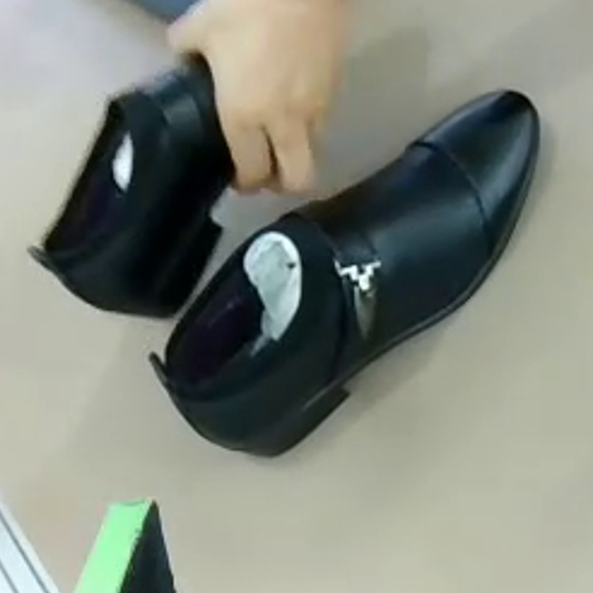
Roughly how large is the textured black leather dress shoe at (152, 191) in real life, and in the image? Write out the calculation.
Real size ~ 14.3 cm
Edges: (94, 306), (211, 78)
Apparent size = sqrt((211 - 94)**2 + (306 - 78)**2) = 256 px
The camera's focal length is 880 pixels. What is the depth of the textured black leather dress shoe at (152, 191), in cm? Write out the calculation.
Distance = focal length * real size / apparent size = 880 * 14.3 / 256 = 49.2 cm
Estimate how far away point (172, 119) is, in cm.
46.1
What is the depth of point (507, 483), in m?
0.45
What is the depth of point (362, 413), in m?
0.51
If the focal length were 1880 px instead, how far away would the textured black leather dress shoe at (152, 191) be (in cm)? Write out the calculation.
Distance = focal length * real size / apparent size = 1880 * 14.3 / 256 = 105.0 cm
